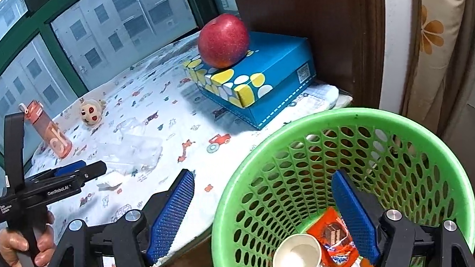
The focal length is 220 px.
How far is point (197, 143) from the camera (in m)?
0.371
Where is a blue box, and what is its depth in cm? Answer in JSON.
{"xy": [276, 69], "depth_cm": 31.8}
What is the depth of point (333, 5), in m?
0.269
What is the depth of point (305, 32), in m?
0.347
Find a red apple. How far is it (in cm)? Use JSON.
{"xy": [223, 43], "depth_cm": 31.5}
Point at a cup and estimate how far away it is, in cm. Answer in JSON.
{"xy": [296, 261], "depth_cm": 25.8}
